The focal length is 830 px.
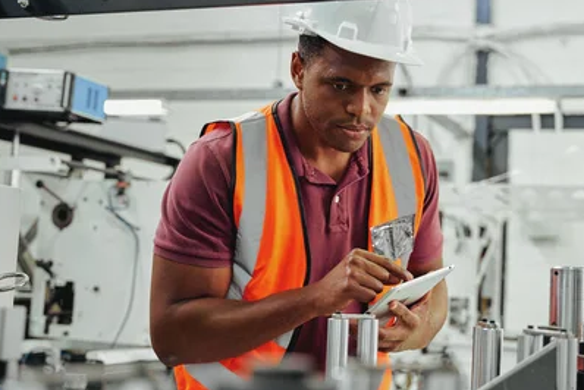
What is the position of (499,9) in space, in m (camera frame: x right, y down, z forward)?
(1.55, -1.39, 6.10)

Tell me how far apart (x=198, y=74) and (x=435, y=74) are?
6.57 feet

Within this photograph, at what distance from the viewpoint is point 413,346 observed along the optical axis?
149cm

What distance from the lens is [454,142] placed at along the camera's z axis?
621 centimetres

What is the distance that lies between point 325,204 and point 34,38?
669 cm

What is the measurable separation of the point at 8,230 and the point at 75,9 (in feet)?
1.73

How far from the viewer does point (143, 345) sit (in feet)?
12.6

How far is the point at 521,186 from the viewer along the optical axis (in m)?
4.39

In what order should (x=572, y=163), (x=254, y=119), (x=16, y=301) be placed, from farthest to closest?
(x=572, y=163) → (x=16, y=301) → (x=254, y=119)

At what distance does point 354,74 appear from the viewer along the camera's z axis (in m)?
1.38

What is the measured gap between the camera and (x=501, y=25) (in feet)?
19.9

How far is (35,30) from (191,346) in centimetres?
683

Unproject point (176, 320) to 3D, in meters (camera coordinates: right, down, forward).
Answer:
(-0.19, 0.21, 1.38)

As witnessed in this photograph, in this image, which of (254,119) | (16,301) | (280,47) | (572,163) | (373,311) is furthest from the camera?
(280,47)

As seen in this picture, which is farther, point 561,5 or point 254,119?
point 561,5

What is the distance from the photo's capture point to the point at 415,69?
6509 mm

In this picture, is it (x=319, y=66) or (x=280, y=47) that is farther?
(x=280, y=47)

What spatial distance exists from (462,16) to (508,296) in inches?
85.8

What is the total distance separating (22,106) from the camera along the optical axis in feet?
10.3

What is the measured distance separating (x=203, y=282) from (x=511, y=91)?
349 cm

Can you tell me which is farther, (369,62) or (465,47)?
(465,47)

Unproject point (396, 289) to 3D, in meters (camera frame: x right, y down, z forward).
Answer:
(0.15, 0.13, 1.17)

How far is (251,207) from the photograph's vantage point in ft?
4.52
